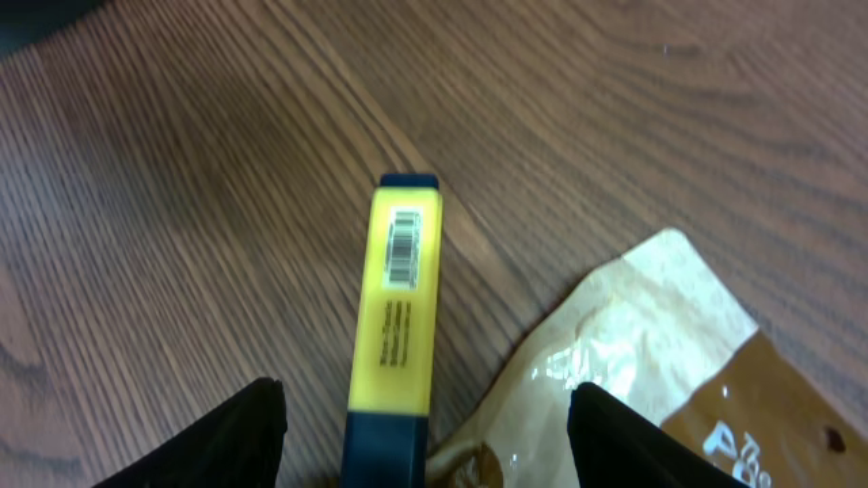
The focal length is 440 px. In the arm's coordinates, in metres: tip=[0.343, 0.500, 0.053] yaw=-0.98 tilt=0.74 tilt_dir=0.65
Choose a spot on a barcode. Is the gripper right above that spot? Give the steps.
Barcode: pixel (402, 250)
Going straight down, the gripper lands at: (436, 397)
Offset right in the image: about -0.012 m
Offset up in the image: about 0.047 m
Image right, in the arm's axes = (cos(yaw), sin(yaw)) = (cos(-0.98), sin(-0.98)) = (0.557, -0.830)
Image up, in the arm's axes = (-sin(yaw), cos(yaw)) = (0.830, 0.557)
Move = offset right * image right + offset up * image up = -0.012 * (0.557, -0.830) + 0.047 * (0.830, 0.557) = (0.032, 0.036) m
Target = tip + move = (0.343, 0.500) + (0.032, 0.036) = (0.375, 0.536) m
Length of the move = sqrt(0.032^2 + 0.036^2) = 0.048 m
Lined up (within 0.02 m)? 0.048 >= 0.02, so no
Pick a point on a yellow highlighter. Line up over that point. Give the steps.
Yellow highlighter: pixel (393, 358)
Going straight down, the gripper lands at: (436, 397)
Offset right in the image: about -0.013 m
Offset up in the image: about 0.011 m
Image right, in the arm's axes = (cos(yaw), sin(yaw)) = (cos(-0.98), sin(-0.98)) = (0.557, -0.830)
Image up, in the arm's axes = (-sin(yaw), cos(yaw)) = (0.830, 0.557)
Move = offset right * image right + offset up * image up = -0.013 * (0.557, -0.830) + 0.011 * (0.830, 0.557) = (0.002, 0.017) m
Target = tip + move = (0.343, 0.500) + (0.002, 0.017) = (0.345, 0.517) m
Length of the move = sqrt(0.002^2 + 0.017^2) = 0.017 m
Lined up before moving (within 0.02 m)? 0.017 < 0.02, so yes
